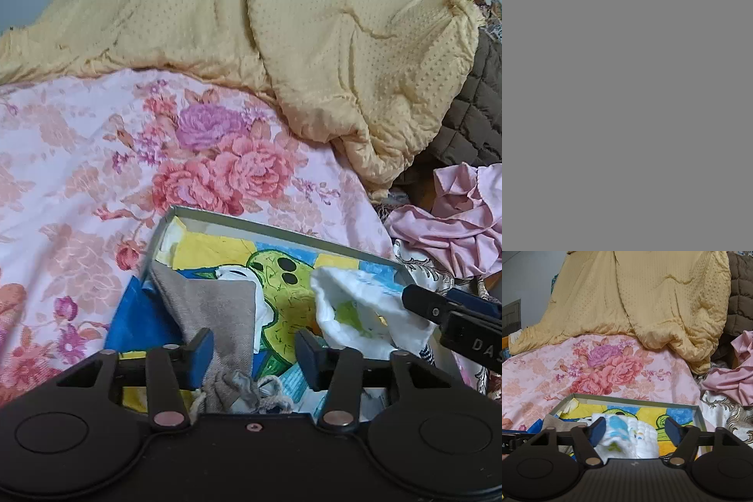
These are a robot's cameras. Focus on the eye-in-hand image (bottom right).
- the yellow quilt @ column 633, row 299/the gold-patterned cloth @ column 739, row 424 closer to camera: The gold-patterned cloth.
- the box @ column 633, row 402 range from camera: 36.1 centimeters.
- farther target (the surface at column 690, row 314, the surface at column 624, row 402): The surface at column 690, row 314.
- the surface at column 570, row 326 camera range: 66.2 centimeters.
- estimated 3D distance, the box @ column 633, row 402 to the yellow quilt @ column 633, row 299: 56.8 centimeters.
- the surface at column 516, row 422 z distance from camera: 27.5 centimeters.
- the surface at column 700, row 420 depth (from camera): 27.4 centimeters.
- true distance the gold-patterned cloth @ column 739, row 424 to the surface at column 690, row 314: 54.3 centimeters.
